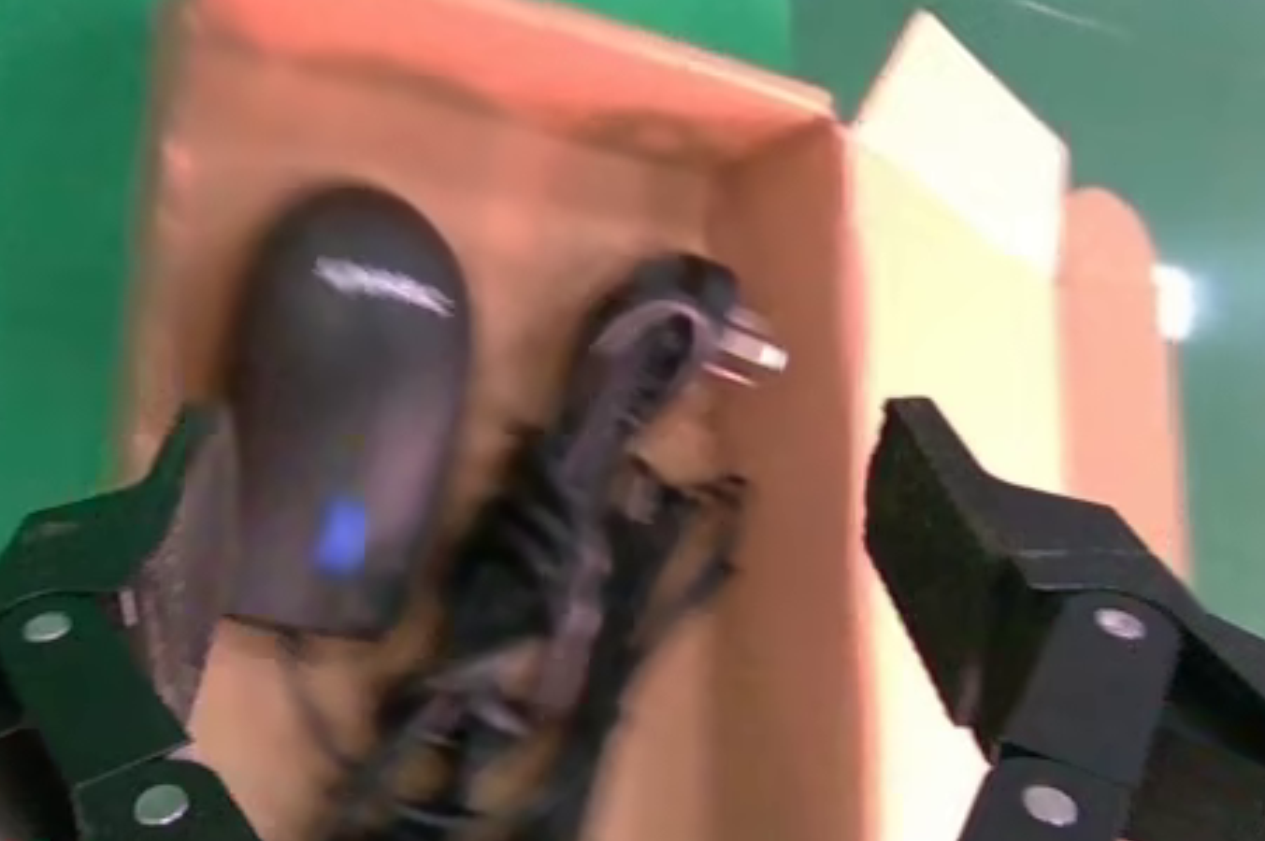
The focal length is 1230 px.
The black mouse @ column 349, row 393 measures 50mm across.
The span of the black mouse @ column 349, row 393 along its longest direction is 95mm.
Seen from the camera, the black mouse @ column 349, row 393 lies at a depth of 251mm.
